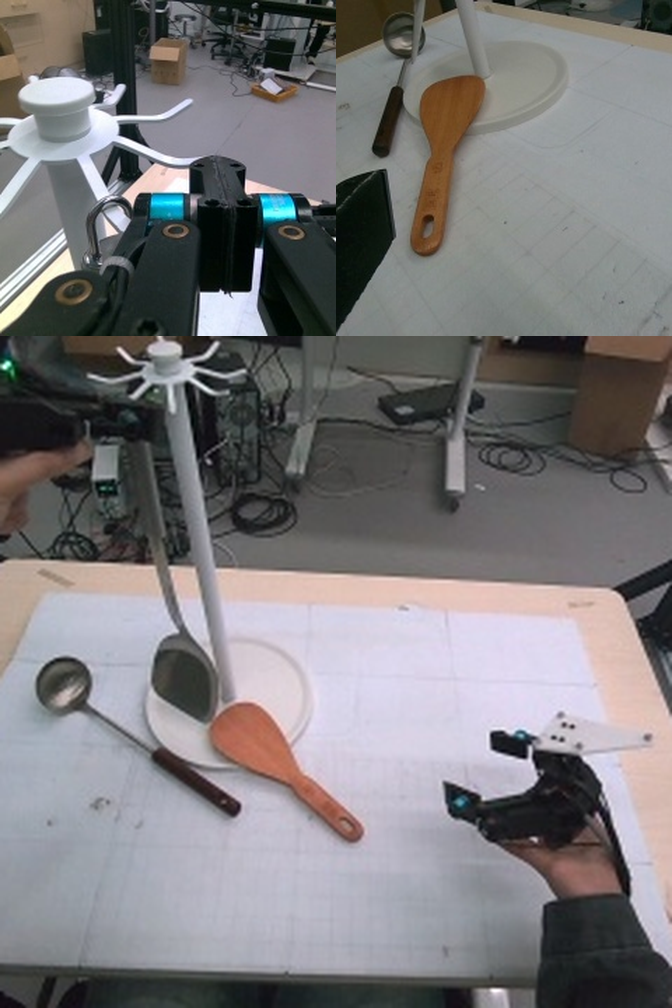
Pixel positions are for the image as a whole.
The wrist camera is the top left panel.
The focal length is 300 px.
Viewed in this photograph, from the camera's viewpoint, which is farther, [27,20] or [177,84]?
[177,84]

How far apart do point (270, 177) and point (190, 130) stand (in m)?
0.716

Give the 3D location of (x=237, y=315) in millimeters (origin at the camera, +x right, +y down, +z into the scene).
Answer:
(112, 239, 483)

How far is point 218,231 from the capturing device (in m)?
0.085

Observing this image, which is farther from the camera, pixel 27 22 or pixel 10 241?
pixel 27 22

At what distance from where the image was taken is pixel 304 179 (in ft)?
5.879

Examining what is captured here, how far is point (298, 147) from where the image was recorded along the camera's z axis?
210.7 centimetres

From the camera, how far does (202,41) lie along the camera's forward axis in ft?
14.000

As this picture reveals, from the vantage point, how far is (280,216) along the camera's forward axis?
0.284ft

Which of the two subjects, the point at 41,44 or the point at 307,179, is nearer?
the point at 307,179

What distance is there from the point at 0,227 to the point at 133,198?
1.034m

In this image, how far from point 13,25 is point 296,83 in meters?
2.720

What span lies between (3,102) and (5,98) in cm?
3.2

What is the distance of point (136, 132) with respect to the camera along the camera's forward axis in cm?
158.2

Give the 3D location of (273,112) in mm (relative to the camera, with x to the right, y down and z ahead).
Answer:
(910, -475, 2563)

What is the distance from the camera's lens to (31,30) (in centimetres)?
262.8

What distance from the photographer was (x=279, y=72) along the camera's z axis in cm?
323.3

